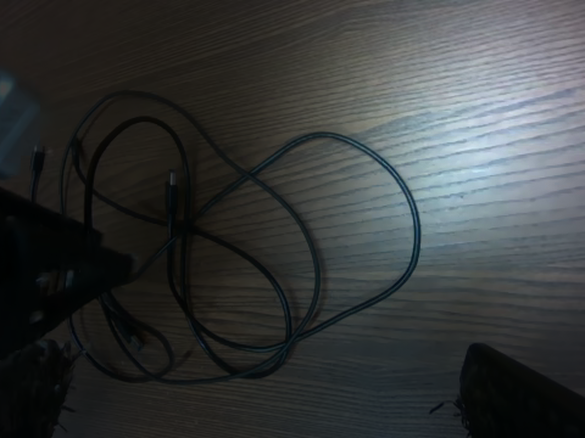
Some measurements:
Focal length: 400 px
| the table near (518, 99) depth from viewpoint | 28.9 cm |
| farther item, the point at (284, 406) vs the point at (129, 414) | the point at (129, 414) |
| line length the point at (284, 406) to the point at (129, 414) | 17.0 cm |
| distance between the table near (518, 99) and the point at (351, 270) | 17.4 cm |
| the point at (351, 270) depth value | 32.1 cm |
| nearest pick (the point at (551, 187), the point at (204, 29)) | the point at (551, 187) |
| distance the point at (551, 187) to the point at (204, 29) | 33.1 cm |
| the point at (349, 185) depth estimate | 32.6 cm |
